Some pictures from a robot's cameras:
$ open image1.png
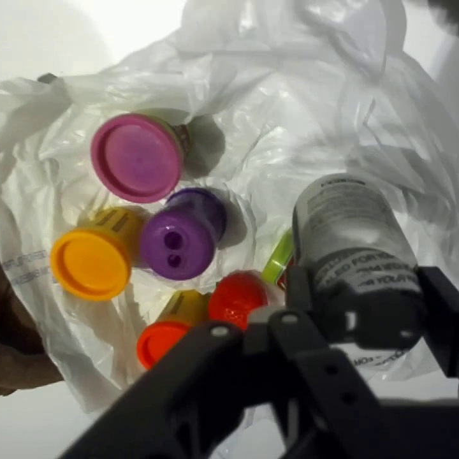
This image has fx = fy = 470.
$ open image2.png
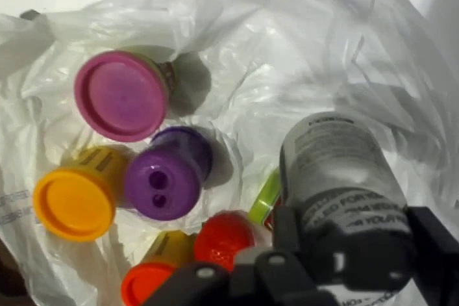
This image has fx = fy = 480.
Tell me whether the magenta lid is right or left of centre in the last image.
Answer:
left
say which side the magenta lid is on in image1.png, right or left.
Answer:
left
